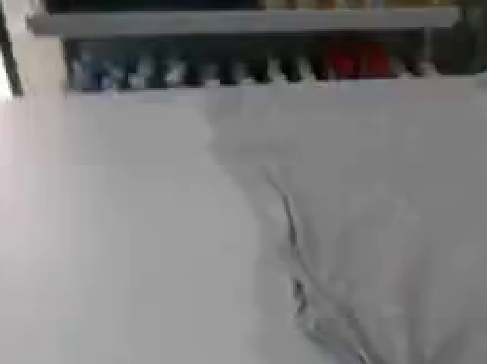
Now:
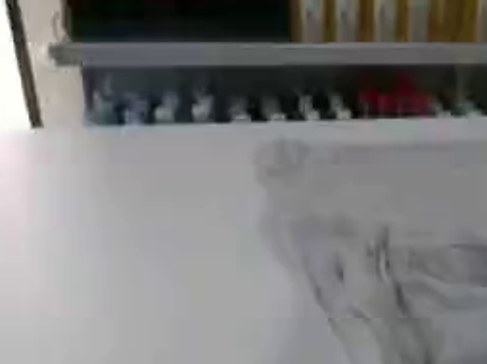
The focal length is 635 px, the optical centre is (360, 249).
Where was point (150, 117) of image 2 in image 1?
[126, 84]
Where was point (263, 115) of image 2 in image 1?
[233, 80]
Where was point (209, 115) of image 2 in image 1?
[182, 81]
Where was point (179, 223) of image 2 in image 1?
[114, 172]
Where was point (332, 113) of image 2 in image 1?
[299, 77]
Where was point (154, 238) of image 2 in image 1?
[93, 184]
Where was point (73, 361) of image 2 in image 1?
[22, 268]
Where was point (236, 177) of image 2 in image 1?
[168, 135]
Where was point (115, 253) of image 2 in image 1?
[61, 196]
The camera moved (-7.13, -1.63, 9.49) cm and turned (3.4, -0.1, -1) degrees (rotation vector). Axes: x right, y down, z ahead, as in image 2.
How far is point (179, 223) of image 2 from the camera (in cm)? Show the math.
In image 1: (114, 172)
Lens distortion: small
Without the rotation = (114, 172) rotated by (-3.4, 0.1, 1) degrees = (118, 206)
Disparity in x = 118 − 179 = -61 px
Pixels from centre = 118 − 360 = -242 px
Depth = (focal length × move right − pixels from centre × move ahead) / disparity = (635 × (-7.13) − (-242) × 9.49) / (-61) = (-4527.55 − (-2296.58)) / (-61) = -2230.97 / (-61) = 36.6 cm
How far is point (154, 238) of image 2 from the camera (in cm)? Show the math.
In image 1: (93, 184)
Lens distortion: small
Without the rotation = (93, 184) rotated by (-3.4, 0.1, 1) degrees = (96, 217)
Disparity in x = 96 − 154 = -58 px
Pixels from centre = 96 − 360 = -264 px
Depth = (focal length × move right − pixels from centre × move ahead) / disparity = (635 × (-7.13) − (-264) × 9.49) / (-58) = (-4527.55 − (-2505.36)) / (-58) = -2022.19 / (-58) = 34.9 cm
